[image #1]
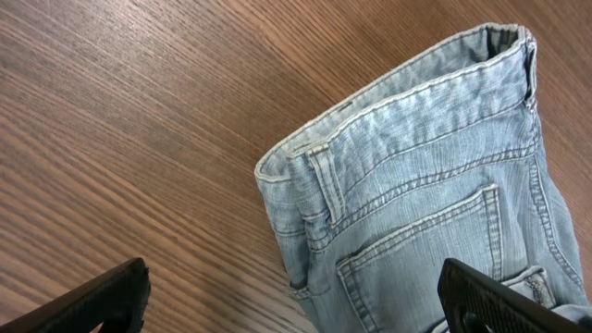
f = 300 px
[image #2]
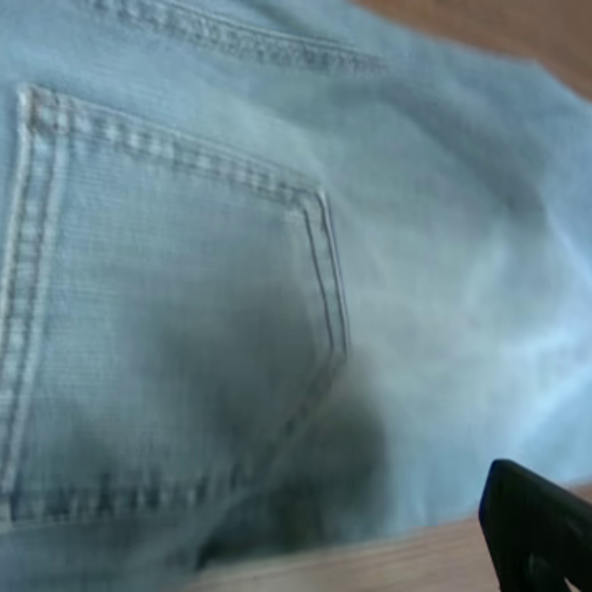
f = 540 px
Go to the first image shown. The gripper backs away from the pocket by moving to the left.
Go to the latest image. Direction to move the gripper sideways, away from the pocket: right.
